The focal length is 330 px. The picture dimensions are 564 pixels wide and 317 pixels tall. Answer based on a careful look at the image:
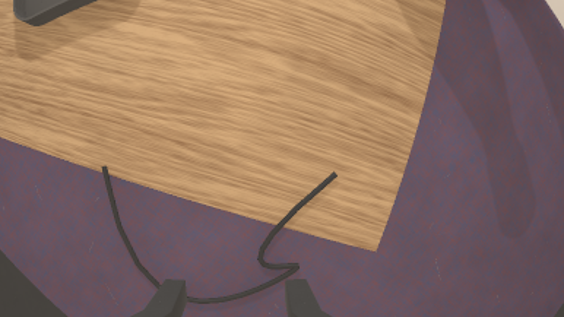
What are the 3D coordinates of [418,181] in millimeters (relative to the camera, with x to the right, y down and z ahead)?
(129, 21, 291)

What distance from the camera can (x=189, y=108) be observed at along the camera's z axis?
26.6 cm

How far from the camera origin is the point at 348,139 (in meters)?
0.281

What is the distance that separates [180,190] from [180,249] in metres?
0.054

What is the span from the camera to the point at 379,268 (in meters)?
0.294

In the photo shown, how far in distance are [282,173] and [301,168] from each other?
0.055 ft

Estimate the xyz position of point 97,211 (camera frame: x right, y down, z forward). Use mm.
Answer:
(-169, 46, 265)

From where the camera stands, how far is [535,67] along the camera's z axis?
11.66 inches

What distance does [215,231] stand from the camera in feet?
0.907

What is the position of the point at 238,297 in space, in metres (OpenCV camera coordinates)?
(-0.039, 0.126, 0.277)

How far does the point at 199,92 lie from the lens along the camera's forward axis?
266mm

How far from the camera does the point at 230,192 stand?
0.901 ft

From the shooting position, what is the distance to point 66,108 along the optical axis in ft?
0.835

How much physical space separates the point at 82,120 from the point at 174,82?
93 mm

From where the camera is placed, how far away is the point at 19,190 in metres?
0.255
